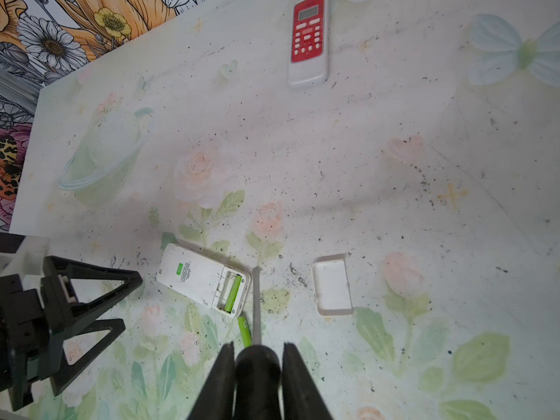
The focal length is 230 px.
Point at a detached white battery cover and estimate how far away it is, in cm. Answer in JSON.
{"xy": [331, 283], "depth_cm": 26.3}
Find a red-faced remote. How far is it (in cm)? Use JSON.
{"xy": [307, 39], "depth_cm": 32.3}
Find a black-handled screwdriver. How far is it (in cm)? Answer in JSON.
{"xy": [256, 301], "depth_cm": 27.8}
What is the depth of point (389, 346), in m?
0.23
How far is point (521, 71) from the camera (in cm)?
23.9
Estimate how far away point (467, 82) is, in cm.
25.5
